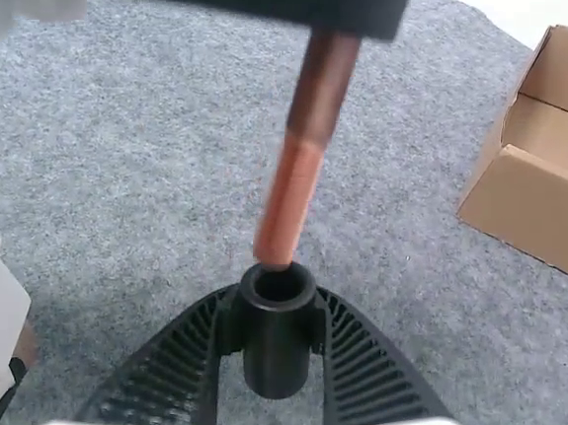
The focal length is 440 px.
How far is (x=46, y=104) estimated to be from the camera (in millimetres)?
321

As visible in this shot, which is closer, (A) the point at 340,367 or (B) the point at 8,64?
(A) the point at 340,367

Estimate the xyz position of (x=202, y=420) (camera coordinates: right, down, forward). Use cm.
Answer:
(-1.6, 4.0, 8.5)

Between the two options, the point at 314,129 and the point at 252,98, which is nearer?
the point at 314,129

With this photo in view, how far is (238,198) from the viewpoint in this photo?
11.47 inches

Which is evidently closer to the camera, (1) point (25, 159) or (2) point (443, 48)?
(1) point (25, 159)

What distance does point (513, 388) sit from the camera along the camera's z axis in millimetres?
234

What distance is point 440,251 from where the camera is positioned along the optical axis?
28.4cm

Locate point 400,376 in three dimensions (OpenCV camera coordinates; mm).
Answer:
(24, 33, 90)

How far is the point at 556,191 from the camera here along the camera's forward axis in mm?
250

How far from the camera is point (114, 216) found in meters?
0.270

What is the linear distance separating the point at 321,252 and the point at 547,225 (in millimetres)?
139

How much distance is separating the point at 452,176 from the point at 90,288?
25.4 cm

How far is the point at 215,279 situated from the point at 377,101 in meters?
0.212

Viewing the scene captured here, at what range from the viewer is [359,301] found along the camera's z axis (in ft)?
0.840

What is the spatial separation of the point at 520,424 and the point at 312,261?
13.8 centimetres

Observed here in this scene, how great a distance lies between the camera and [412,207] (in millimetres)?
305
